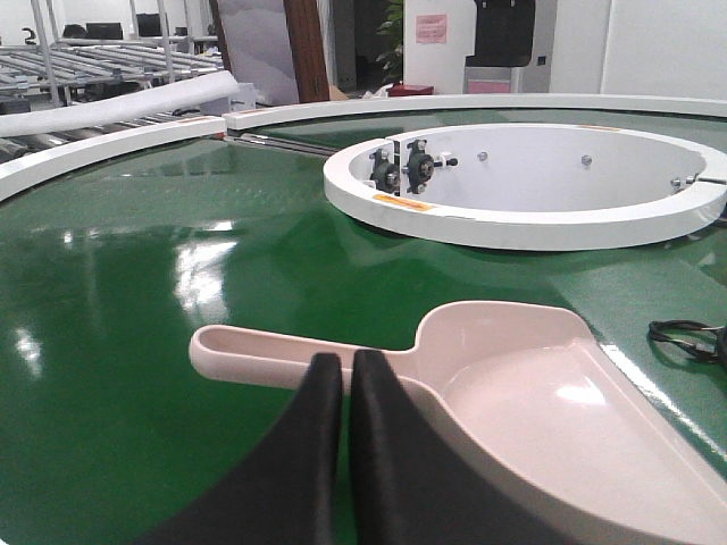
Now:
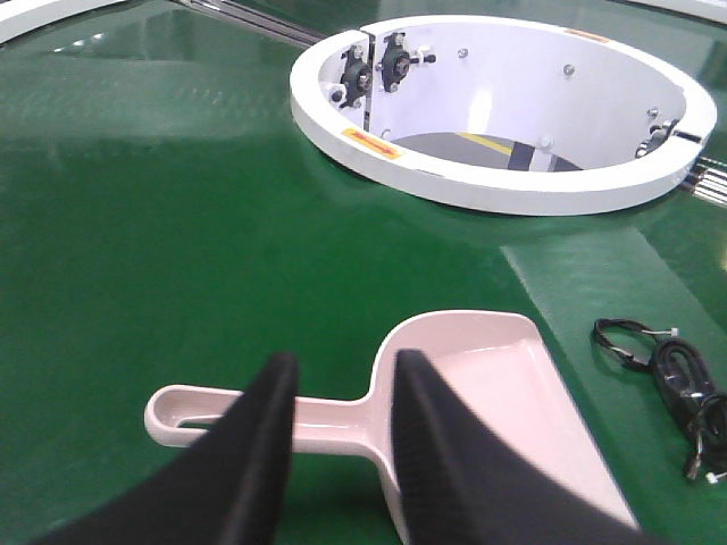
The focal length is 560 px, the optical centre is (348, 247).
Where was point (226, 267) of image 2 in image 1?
[267, 304]
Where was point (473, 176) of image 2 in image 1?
[502, 217]
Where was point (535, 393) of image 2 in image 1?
[595, 381]
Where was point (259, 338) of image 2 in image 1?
hidden
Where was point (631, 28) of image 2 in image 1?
[640, 129]
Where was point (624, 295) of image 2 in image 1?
[675, 305]
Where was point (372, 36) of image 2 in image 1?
[396, 142]
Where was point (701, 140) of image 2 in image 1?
[725, 183]
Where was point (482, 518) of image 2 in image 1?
on the gripper
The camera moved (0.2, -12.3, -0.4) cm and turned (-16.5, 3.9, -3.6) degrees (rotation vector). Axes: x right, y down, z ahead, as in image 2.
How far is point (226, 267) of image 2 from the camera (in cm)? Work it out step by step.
Match in image 1: (267, 304)
Lens distortion: small
With the camera's turn undone = (267, 304) rotated by (16.5, -3.9, 3.6) degrees = (228, 134)
Parallax in y = 134 - 267 = -133 px
Pixels from centre = 134 - 247 = -113 px
Depth = (focal length · move down - pixels from centre · move ahead) / parallax = (560 · (-12.3) - (-113) · (-0.4)) / (-133) = (-6888 - 45.2) / (-133) = -6933.2 / (-133) = 52.1 cm
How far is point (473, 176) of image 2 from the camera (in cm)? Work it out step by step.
Match in image 1: (502, 217)
Lens distortion: small
With the camera's turn undone = (502, 217) rotated by (16.5, -3.9, 3.6) degrees = (476, 59)
Parallax in y = 59 - 176 = -117 px
Pixels from centre = 59 - 247 = -188 px
Depth = (focal length · move down - pixels from centre · move ahead) / parallax = (560 · (-12.3) - (-188) · (-0.4)) / (-117) = (-6888 - 75.2) / (-117) = -6963.2 / (-117) = 59.5 cm
